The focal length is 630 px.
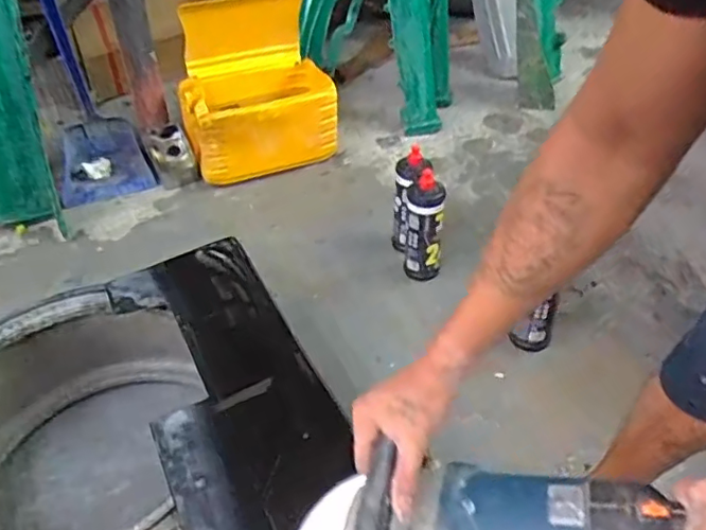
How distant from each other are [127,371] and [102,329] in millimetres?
117

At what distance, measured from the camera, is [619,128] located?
39.0 centimetres

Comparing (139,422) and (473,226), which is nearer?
(139,422)

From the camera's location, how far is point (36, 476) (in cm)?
108.6

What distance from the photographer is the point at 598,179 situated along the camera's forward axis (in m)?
0.413

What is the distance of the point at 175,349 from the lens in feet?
4.139

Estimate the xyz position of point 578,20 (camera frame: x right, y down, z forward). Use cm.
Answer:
(84.2, -91.4, 236.2)

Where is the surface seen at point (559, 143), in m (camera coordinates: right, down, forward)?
(0.135, -0.080, 0.414)

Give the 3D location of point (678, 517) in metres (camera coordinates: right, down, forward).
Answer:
(0.245, 0.190, 0.477)

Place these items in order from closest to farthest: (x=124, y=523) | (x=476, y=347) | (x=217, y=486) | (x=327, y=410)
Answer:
(x=476, y=347) < (x=217, y=486) < (x=327, y=410) < (x=124, y=523)

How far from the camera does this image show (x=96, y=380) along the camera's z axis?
1212 mm

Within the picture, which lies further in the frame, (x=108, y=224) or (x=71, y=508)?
(x=108, y=224)

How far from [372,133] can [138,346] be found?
1.017 meters

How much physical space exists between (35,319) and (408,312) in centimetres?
73.6

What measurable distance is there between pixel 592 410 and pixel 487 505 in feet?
3.385

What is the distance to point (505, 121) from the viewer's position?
1.986 m

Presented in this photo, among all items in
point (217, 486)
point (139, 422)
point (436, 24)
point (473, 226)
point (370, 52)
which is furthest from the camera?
point (370, 52)

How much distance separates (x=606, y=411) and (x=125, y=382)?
1.069 metres

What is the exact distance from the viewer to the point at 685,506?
47.4cm

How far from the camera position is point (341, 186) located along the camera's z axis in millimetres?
1745

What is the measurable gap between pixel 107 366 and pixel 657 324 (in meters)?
1.208

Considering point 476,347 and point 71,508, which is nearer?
point 476,347

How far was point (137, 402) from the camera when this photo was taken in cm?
120.7
